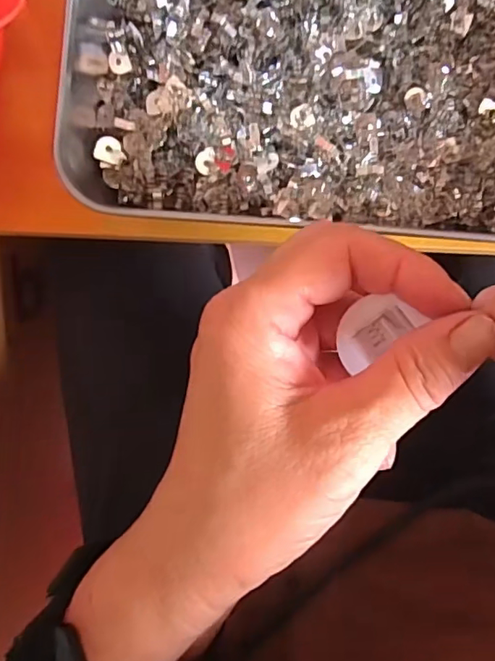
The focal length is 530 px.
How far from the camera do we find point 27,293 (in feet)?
1.347

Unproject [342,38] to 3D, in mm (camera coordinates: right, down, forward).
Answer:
(49, -148, 256)

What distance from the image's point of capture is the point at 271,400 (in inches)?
5.56

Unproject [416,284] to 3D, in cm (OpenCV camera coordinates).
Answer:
(5.0, -1.4, 14.9)

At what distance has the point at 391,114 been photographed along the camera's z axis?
25.7 centimetres

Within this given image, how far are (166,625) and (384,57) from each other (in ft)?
0.839

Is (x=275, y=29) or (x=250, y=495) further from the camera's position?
(x=275, y=29)

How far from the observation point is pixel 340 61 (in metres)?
0.253

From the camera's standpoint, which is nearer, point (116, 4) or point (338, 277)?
point (338, 277)

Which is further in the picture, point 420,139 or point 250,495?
point 420,139

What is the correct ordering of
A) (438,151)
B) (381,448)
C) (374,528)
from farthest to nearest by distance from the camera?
(374,528) → (438,151) → (381,448)

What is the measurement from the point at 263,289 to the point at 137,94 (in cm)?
17.5

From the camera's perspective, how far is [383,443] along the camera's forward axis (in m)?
0.136

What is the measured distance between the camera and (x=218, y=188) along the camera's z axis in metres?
0.261

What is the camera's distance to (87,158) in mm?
263

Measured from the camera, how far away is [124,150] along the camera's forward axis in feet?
0.876

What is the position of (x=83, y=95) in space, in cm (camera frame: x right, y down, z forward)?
(-7.7, -11.5, 26.5)

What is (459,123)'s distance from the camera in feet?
0.821

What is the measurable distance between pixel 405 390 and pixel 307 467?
0.033 meters

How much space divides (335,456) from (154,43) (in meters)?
0.226

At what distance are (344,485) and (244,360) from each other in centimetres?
4.2

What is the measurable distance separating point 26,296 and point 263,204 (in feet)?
0.752

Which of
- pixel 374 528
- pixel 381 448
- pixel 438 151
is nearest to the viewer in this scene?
pixel 381 448
